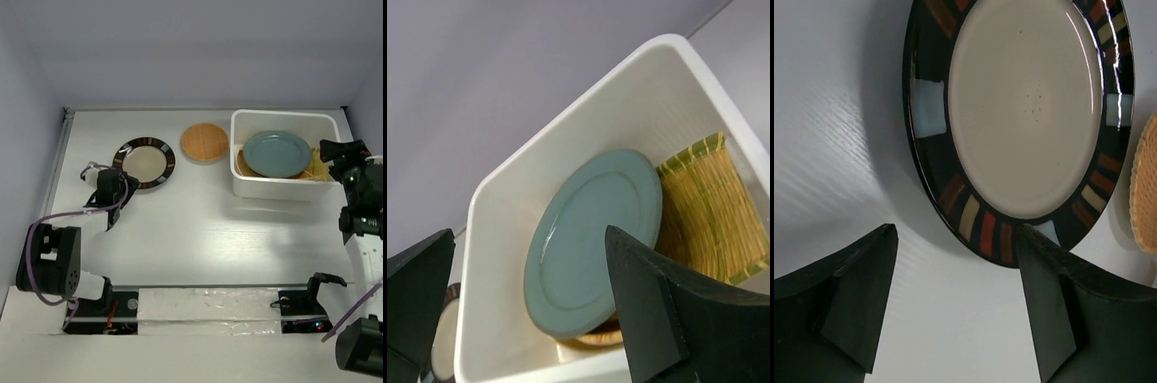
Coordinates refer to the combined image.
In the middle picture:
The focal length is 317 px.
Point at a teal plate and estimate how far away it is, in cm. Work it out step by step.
Pixel: (594, 239)
Opposite edges: (539, 328), (643, 155)
Size in pixels = √((643 - 539)² + (328 - 155)²) = 202 px
Physical size ≈ 21.2 cm
Distance from the camera = focal length × physical size / size in pixels = 317 × 21.2 / 202 = 33.3 cm
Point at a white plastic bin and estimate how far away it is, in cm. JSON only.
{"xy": [471, 263], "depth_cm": 41.1}
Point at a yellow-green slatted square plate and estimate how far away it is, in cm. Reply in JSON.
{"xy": [714, 207], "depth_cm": 28.3}
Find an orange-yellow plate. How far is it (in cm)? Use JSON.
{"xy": [594, 339], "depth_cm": 28.7}
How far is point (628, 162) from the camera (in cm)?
34.5
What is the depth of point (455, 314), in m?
0.682
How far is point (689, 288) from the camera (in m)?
0.075
